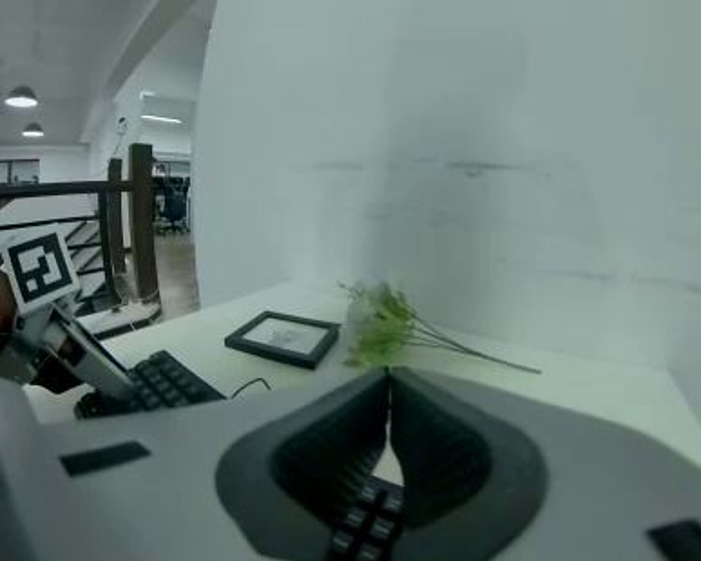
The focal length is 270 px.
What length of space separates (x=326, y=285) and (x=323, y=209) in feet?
0.56

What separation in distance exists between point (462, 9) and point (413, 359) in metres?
0.60

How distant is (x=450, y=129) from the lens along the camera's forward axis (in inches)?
15.24

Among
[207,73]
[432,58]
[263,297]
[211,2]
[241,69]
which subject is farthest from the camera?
[211,2]

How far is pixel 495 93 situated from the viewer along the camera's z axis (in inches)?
12.88

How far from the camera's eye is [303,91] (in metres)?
0.55

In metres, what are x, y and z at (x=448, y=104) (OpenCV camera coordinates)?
(0.158, -0.294, 0.376)

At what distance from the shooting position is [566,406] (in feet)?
0.89

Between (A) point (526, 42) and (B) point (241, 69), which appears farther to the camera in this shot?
(B) point (241, 69)

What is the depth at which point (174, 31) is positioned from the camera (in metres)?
2.56

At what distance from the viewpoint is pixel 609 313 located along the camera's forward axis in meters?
0.31

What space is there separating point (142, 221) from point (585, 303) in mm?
2364

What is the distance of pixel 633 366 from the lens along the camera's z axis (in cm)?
29.8

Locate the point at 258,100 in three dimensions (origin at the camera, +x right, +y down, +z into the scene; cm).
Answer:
(-27.0, -48.0, 64.4)

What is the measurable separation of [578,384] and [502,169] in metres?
0.34

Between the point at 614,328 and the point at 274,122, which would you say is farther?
the point at 274,122

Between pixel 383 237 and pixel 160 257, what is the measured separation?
4020 millimetres

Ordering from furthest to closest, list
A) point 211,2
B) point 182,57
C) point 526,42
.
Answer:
point 182,57
point 211,2
point 526,42

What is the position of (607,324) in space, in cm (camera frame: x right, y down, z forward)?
(38.7, 8.6, 31.5)

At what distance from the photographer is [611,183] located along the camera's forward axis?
0.875 ft

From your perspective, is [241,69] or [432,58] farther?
[241,69]

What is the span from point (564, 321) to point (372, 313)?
0.995 feet

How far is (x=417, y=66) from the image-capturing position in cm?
38.5
